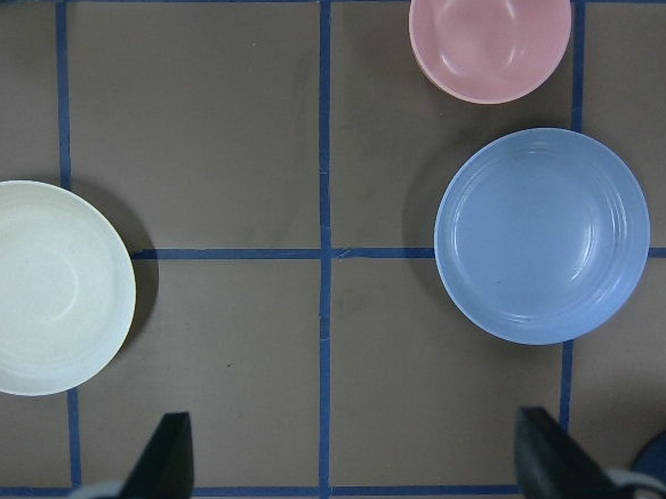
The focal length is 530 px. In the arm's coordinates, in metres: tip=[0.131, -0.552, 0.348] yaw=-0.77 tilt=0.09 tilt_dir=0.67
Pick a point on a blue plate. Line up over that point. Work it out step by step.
Blue plate: at (543, 231)
Where the gripper would land: (320, 282)
Gap right in the image ≈ 0.214 m
Gap up in the image ≈ 0.045 m
Image right, in the arm's axes = (cos(yaw), sin(yaw)) = (cos(-0.77), sin(-0.77)) = (0.718, -0.696)
Image up, in the arm's axes = (-sin(yaw), cos(yaw)) = (0.696, 0.718)
Move = gap right · image right + gap up · image up = 0.214 · (0.718, -0.696) + 0.045 · (0.696, 0.718) = (0.185, -0.117) m
Target = tip + move = (0.131, -0.552) + (0.185, -0.117) = (0.316, -0.669) m
Distance to move = √(0.185² + (-0.117)²) = 0.219 m
Lined up before the move (within 0.02 m)? 0.219 ≥ 0.02, so no
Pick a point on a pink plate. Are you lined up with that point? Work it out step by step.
Pink plate: at (489, 16)
Where the gripper would land: (320, 282)
Gap right in the image ≈ 0.160 m
Gap up in the image ≈ 0.244 m
Image right, in the arm's axes = (cos(yaw), sin(yaw)) = (cos(-0.77), sin(-0.77)) = (0.718, -0.696)
Image up, in the arm's axes = (-sin(yaw), cos(yaw)) = (0.696, 0.718)
Move = gap right · image right + gap up · image up = 0.160 · (0.718, -0.696) + 0.244 · (0.696, 0.718) = (0.285, 0.064) m
Target = tip + move = (0.131, -0.552) + (0.285, 0.064) = (0.416, -0.488) m
Distance to move = √(0.285² + 0.064²) = 0.292 m
Lined up (within 0.02 m)? 0.292 ≥ 0.02, so no
